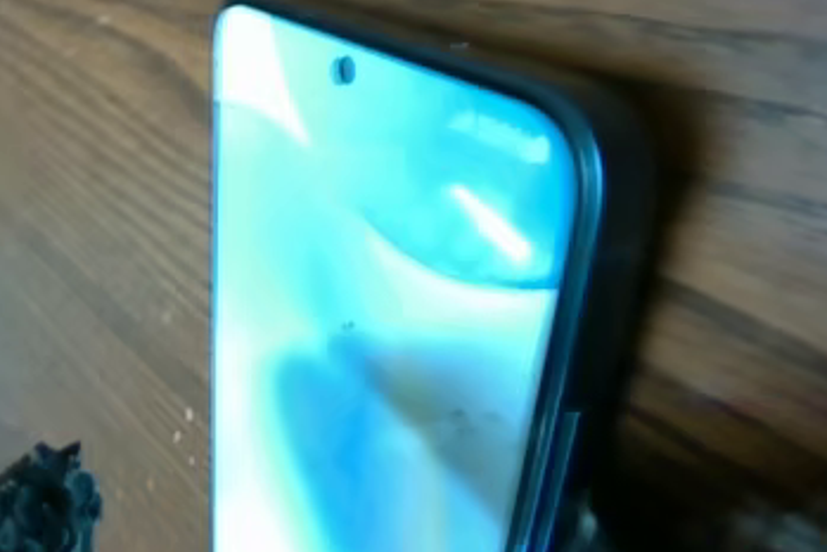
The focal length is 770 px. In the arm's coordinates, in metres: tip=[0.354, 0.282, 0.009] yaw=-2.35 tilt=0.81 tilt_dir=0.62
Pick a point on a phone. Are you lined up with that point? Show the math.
Phone: pixel (430, 178)
Going straight down, the gripper lands at: (371, 460)
Gap right in the image ≈ 0.009 m
Gap up in the image ≈ 0.040 m
Image right, in the arm's axes = (cos(yaw), sin(yaw)) = (cos(-2.35), sin(-2.35)) = (-0.703, -0.711)
Image up, in the arm's axes = (-sin(yaw), cos(yaw)) = (0.711, -0.703)
Move = gap right × image right + gap up × image up = 0.009 × (-0.703, -0.711) + 0.040 × (0.711, -0.703) = (0.022, -0.035) m
Target = tip + move = (0.354, 0.282) + (0.022, -0.035) = (0.376, 0.247) m
Distance to move = √(0.022² + (-0.035)²) = 0.041 m
Lined up (within 0.02 m)? 0.041 ≥ 0.02, so no
